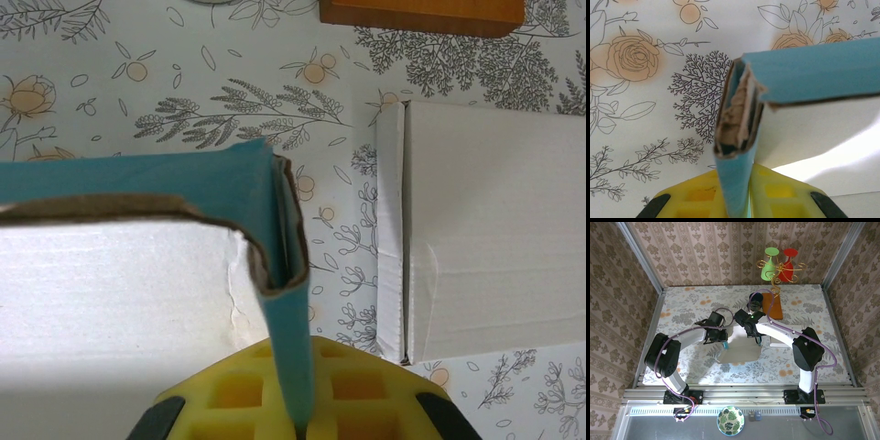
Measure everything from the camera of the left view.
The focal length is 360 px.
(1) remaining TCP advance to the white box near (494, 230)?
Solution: 95mm
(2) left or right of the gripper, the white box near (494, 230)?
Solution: Right
